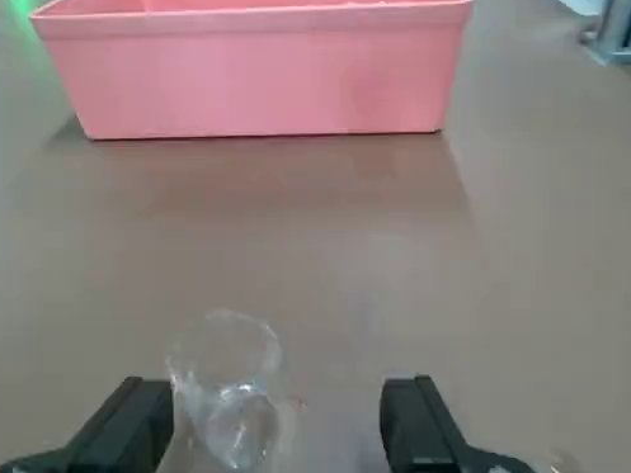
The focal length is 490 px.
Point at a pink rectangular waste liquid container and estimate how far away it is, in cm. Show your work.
Pixel: (258, 46)
Opposite edges: (47, 49), (462, 40)
Size in the image = √((462 − 47)² + (49 − 40)²) = 415 px
Real size ≈ 30.4 cm
Distance from the camera = focal length × real size / size in the image = 490 × 30.4 / 415 = 35.9 cm
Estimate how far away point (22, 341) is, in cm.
24.4
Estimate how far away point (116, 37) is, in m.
0.35
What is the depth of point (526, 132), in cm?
40.1
